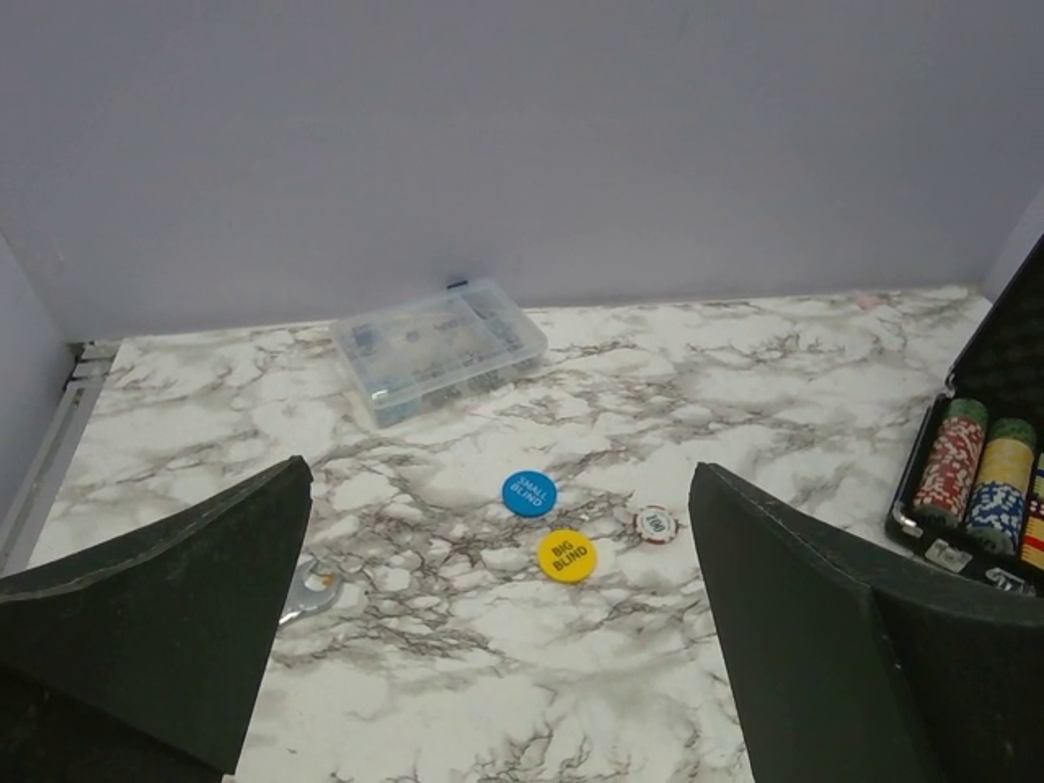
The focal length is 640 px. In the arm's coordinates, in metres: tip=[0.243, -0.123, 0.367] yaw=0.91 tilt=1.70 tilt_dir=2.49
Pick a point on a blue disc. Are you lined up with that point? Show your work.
Blue disc: pixel (530, 493)
Going straight down, the gripper lands: below the picture
Offset right in the picture ≈ 0.034 m
Offset up in the picture ≈ 0.275 m
Picture right, in the arm's axes = (cos(yaw), sin(yaw)) = (cos(0.91), sin(0.91)) = (0.614, 0.790)
Picture up, in the arm's axes = (-sin(yaw), cos(yaw)) = (-0.790, 0.614)
Move = offset right · picture right + offset up · picture up = 0.034 · (0.614, 0.790) + 0.275 · (-0.790, 0.614) = (-0.196, 0.196) m
New position = tip + move = (0.243, -0.123) + (-0.196, 0.196) = (0.047, 0.073) m
Distance to move = √((-0.196)² + 0.196²) = 0.277 m
Lined up (within 0.02 m)? 0.277 ≥ 0.02, so no
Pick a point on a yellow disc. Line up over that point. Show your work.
Yellow disc: pixel (566, 555)
Going straight down, the gripper lands: below the picture
Offset right in the picture ≈ 0.064 m
Offset up in the picture ≈ 0.211 m
Picture right, in the arm's axes = (cos(yaw), sin(yaw)) = (cos(0.91), sin(0.91)) = (0.614, 0.790)
Picture up, in the arm's axes = (-sin(yaw), cos(yaw)) = (-0.790, 0.614)
Move = offset right · picture right + offset up · picture up = 0.064 · (0.614, 0.790) + 0.211 · (-0.790, 0.614) = (-0.127, 0.180) m
New position = tip + move = (0.243, -0.123) + (-0.127, 0.180) = (0.116, 0.057) m
Distance to move = √((-0.127)² + 0.180²) = 0.220 m
Lined up already (within 0.02 m)? 0.220 ≥ 0.02, so no
